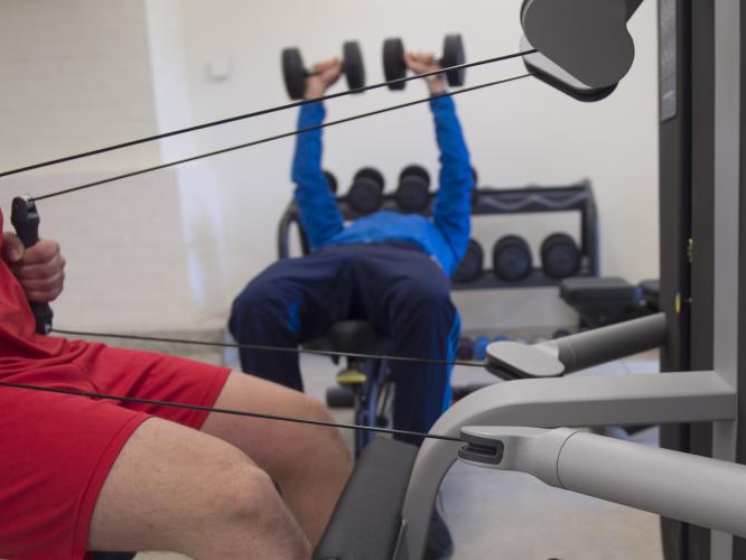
Taking the dumbbell located at (445, 61) as the reference, how far behind it is the dumbbell rack located at (492, 207) in depth?
Answer: About 1.46 metres.
Depth of the blue track jacket from the viewer?
Answer: Maybe 3.12 metres.
Please tell me whether the spot at (54, 451) or the spot at (269, 311) is farther from the camera.
Answer: My answer is the spot at (269, 311).
the depth at the person in blue tracksuit?
Answer: About 2.58 metres.
Camera-to-spot at (138, 244) range?
Answer: Estimated at 4.21 metres.
Estimate the true distance between the blue track jacket located at (389, 223) and the dumbbell rack located at (492, 207).
Answer: Approximately 1.19 metres.
Along the viewing direction, how far away is the spot at (623, 472)?
Answer: About 1.13 metres from the camera.
I'd like to know the distance between the spot at (138, 244) and the person in blue tracksuit located at (367, 267).
Answer: It comes to 2.07 metres.
